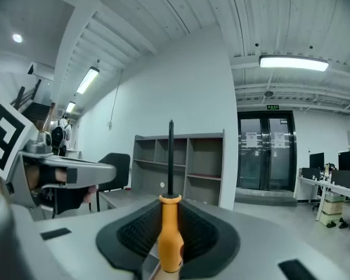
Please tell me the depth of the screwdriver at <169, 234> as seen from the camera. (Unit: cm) 8.8 centimetres
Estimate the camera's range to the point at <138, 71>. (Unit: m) 1.601 metres
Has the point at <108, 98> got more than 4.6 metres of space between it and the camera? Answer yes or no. No
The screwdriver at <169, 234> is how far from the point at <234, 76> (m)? 2.704 metres
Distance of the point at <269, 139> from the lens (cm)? 258.8 centimetres
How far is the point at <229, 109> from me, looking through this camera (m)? 0.785 metres
